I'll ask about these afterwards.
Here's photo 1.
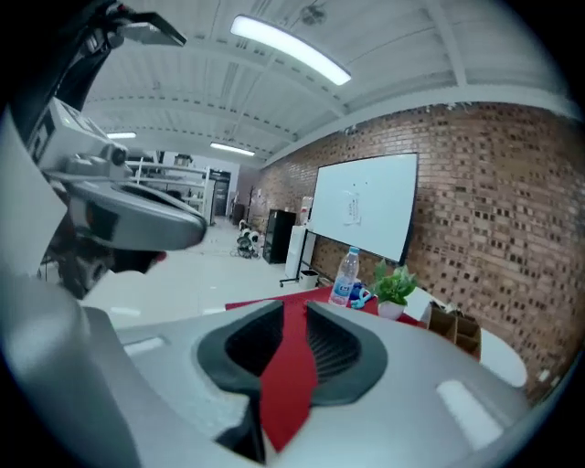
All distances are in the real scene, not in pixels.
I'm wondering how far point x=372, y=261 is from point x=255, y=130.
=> 386 cm.
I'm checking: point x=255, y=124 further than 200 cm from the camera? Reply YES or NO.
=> YES.
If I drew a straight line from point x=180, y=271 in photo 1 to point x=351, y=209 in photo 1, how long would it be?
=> 248 cm.
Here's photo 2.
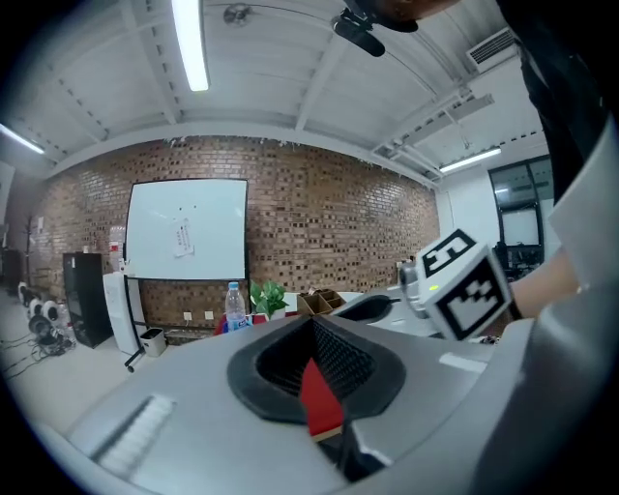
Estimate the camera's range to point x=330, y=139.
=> 187 cm.
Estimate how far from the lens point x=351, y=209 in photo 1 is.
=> 134 cm.
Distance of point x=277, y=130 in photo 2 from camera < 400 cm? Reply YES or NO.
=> YES.
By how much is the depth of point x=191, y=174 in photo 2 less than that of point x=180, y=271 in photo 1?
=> 43 cm.
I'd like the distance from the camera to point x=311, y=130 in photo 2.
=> 194 cm.
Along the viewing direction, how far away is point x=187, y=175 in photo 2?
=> 128 cm.
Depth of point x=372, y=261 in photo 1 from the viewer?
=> 142 cm.
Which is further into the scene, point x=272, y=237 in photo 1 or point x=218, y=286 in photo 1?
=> Point x=272, y=237 in photo 1.
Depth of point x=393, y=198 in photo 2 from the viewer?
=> 227 cm.
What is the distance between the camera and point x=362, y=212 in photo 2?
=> 201 cm.
